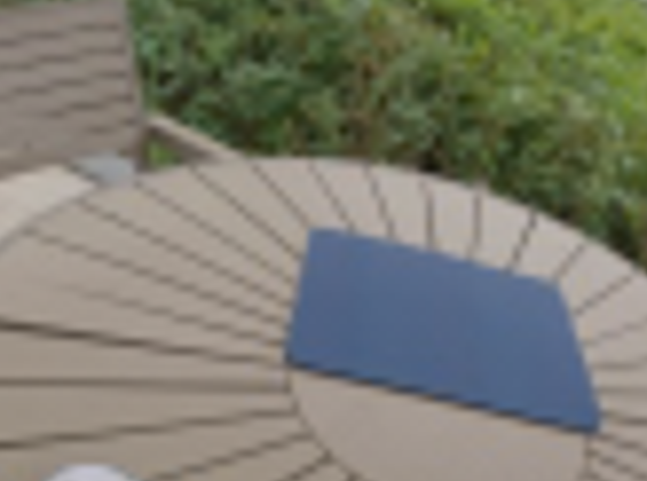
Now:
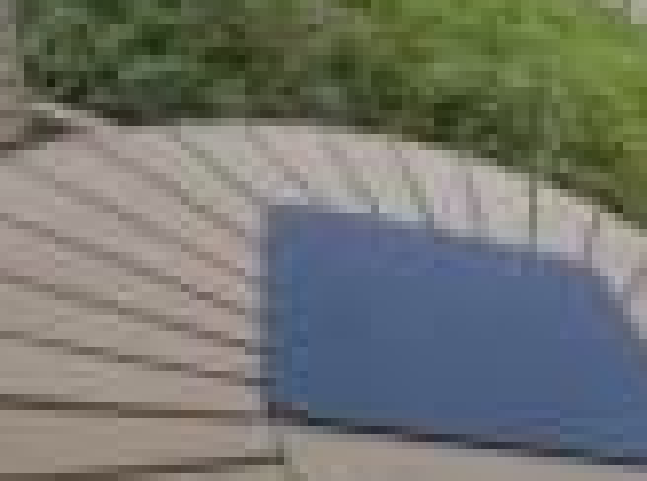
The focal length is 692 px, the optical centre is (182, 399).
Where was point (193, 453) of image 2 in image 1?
[235, 380]
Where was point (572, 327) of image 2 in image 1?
[517, 327]
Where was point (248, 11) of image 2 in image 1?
[344, 28]
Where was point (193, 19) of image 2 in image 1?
[295, 29]
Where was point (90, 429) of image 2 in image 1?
[177, 362]
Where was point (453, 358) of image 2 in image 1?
[415, 340]
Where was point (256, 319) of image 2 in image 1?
[287, 305]
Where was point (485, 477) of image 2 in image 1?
[415, 412]
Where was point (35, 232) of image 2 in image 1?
[150, 238]
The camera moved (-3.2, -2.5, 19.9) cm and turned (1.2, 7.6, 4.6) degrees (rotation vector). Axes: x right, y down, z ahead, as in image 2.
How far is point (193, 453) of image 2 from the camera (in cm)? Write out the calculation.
Match in image 1: (235, 380)
Lens distortion: small
With the camera's turn undone = (235, 380) rotated by (-1.2, -7.6, -4.6) degrees = (142, 394)
Disparity in y = 394 − 453 = -59 px
Pixels from centre = 394 − 399 = -5 px
Depth = (focal length × move down − pixels from centre × move ahead) / disparity = (692 × (-2.5) − (-5) × 19.9) / (-59) = (-1730 − (-99.5)) / (-59) = -1630.5 / (-59) = 27.6 cm
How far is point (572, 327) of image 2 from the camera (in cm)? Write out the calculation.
Match in image 1: (517, 327)
Lens distortion: too large to triangulate
Depth by eye ≈ 37.1 cm
